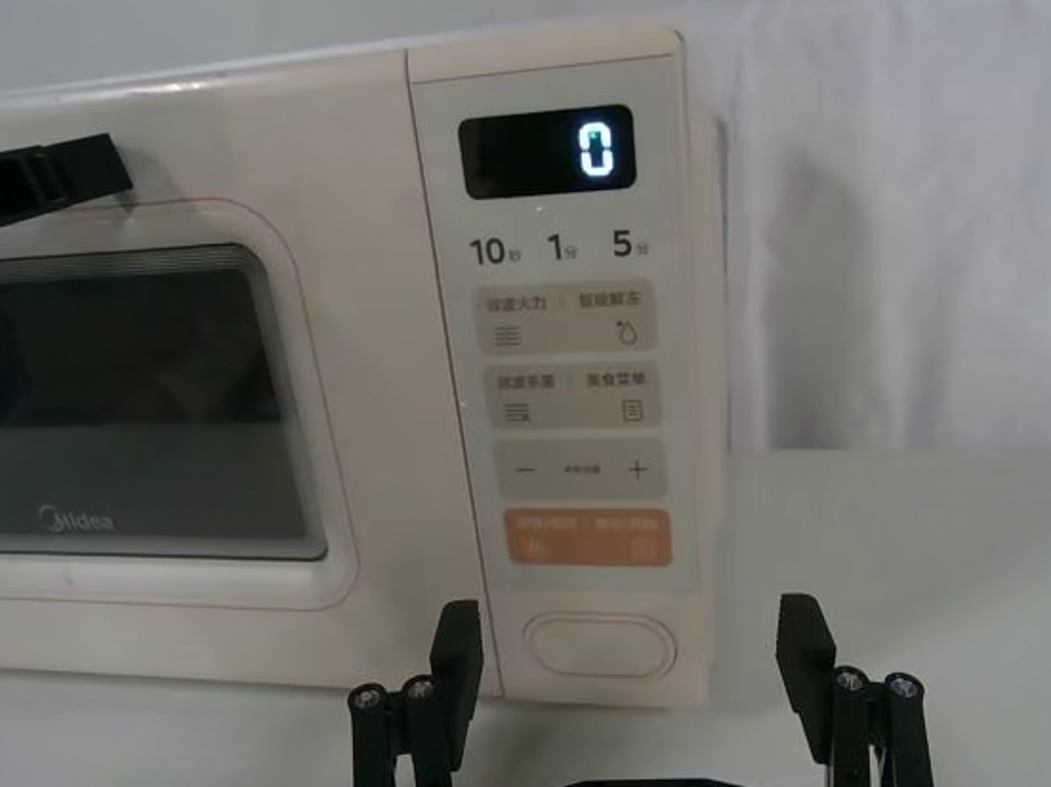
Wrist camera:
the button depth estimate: 11 inches
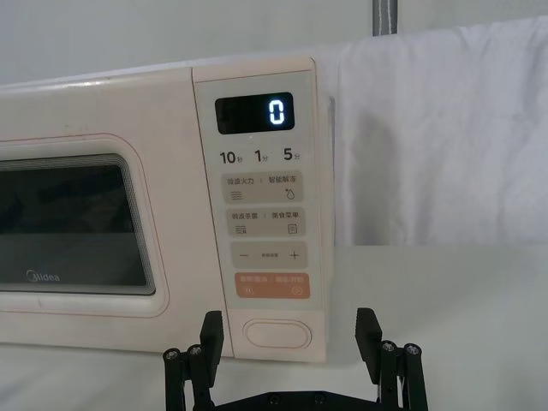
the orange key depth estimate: 10 inches
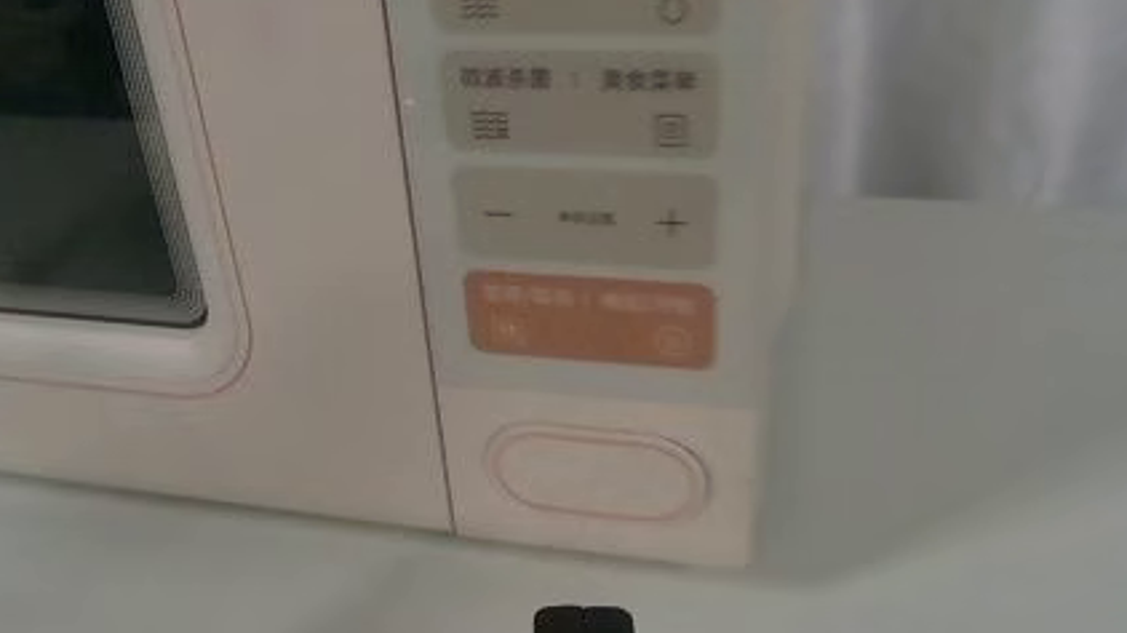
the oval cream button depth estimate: 10 inches
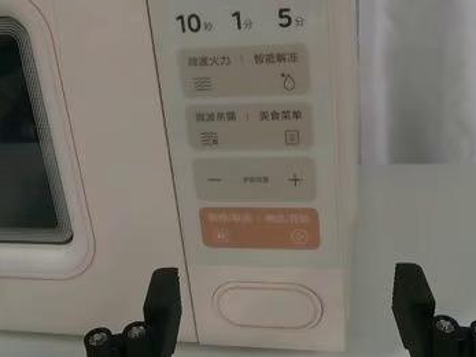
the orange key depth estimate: 10 inches
